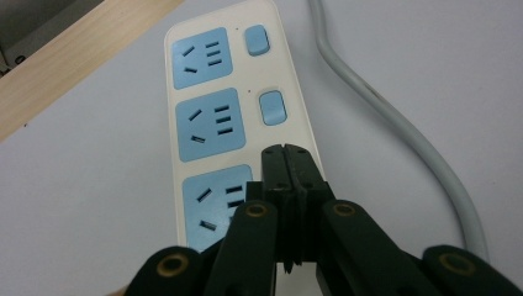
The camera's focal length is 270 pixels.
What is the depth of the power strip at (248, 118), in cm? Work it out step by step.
Real size ≈ 6.8 cm
Edge pixels: (172, 140), (303, 104)
Size in the image = sqrt((303 - 172)^2 + (140 - 104)^2) = 136 px
Depth = focal length * real size / size in the image = 270 * 6.8 / 136 = 13.5 cm
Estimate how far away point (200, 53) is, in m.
0.150
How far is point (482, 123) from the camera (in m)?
0.139
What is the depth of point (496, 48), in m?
0.150
